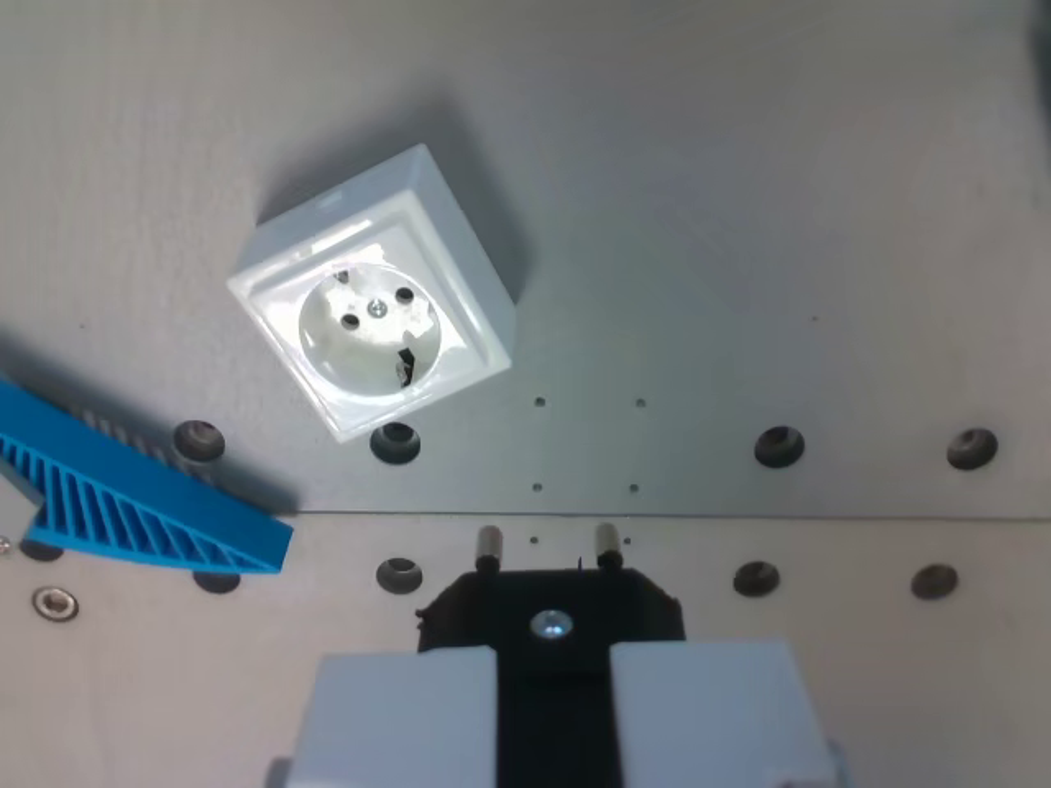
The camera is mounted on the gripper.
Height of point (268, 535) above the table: 1.7 cm.
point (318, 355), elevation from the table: 4.7 cm.
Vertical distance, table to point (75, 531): 3.5 cm.
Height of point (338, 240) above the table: 4.8 cm.
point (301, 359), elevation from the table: 5.1 cm.
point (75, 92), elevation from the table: 0.0 cm.
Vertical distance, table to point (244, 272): 4.7 cm.
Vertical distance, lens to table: 30.9 cm.
